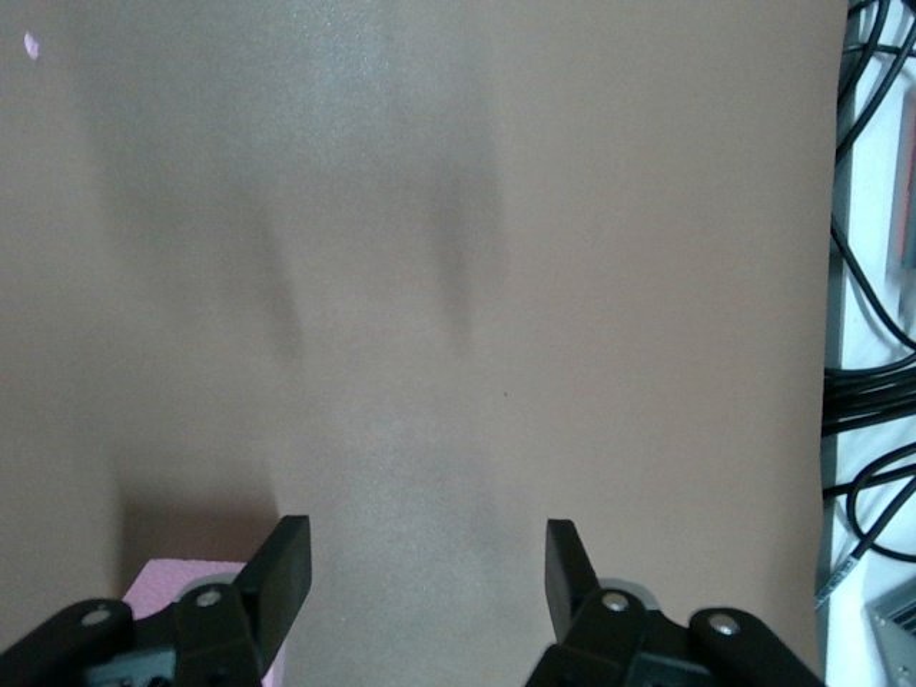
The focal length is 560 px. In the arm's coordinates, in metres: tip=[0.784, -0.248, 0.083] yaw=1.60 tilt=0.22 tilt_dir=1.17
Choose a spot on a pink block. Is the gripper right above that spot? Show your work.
Pink block: at (163, 578)
Going straight down, the gripper lands at: (400, 454)
Offset right in the picture ≈ -0.099 m
Offset up in the picture ≈ -0.039 m
Picture right, in the arm's axes = (cos(yaw), sin(yaw)) = (cos(1.60), sin(1.60)) = (-0.029, 1.000)
Picture up, in the arm's axes = (-sin(yaw), cos(yaw)) = (-1.000, -0.029)
Move = offset right · picture right + offset up · picture up = -0.099 · (-0.029, 1.000) + (-0.039) · (-1.000, -0.029) = (0.042, -0.098) m
Target = tip + move = (0.784, -0.248) + (0.042, -0.098) = (0.826, -0.346) m
Length of the move = √(0.042² + (-0.098)²) = 0.107 m
Lined up (within 0.02 m)? 0.107 ≥ 0.02, so no
